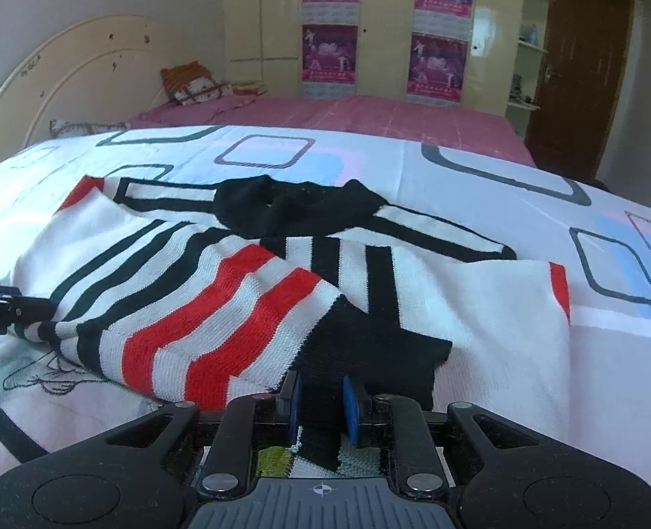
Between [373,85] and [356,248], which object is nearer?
[356,248]

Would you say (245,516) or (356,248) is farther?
(356,248)

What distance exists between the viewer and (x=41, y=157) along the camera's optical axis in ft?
1.649

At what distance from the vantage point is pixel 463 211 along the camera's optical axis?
32.0 centimetres

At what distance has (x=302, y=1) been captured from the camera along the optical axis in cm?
189.5

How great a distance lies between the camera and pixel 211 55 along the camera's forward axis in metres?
2.016

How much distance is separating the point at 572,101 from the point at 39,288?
3.364 metres

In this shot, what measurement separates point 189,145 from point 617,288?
21.57 inches

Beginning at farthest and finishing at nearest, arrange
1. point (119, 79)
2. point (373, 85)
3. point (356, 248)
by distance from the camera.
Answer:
point (373, 85) → point (119, 79) → point (356, 248)

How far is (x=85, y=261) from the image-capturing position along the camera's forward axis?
0.228 m

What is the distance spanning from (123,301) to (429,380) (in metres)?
0.183

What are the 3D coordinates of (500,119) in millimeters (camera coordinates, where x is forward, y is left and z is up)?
(1617, -944, 813)

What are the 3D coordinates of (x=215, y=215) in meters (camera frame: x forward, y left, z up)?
(0.293, 0.095, 0.044)

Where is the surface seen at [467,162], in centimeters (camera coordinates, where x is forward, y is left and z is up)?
(42.6, -18.8, 14.0)

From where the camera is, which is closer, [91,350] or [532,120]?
[91,350]

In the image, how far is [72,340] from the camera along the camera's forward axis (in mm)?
165

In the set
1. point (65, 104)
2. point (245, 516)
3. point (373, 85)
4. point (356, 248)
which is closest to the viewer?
point (245, 516)

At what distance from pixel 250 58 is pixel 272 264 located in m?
2.573

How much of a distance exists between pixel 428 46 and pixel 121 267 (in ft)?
7.949

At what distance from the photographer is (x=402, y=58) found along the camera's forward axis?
2037 millimetres

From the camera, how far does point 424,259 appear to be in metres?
0.240

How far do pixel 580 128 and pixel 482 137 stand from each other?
1989 millimetres

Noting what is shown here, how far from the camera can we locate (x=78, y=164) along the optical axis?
0.441 metres
